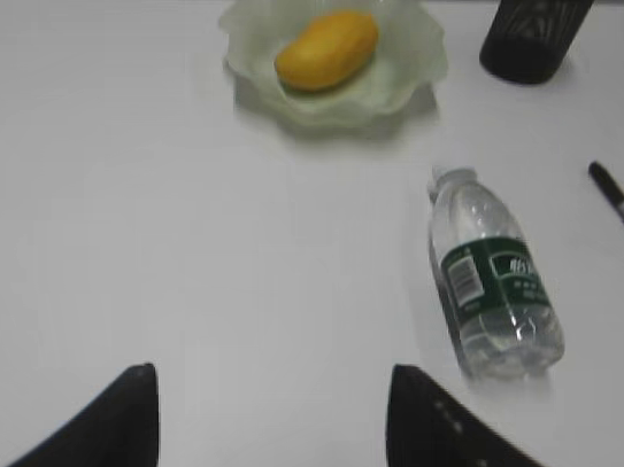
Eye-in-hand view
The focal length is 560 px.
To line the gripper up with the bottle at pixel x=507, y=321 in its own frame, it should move 14.6 cm to the right and 8.8 cm down.
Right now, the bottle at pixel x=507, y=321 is 26.7 cm from the gripper tips.
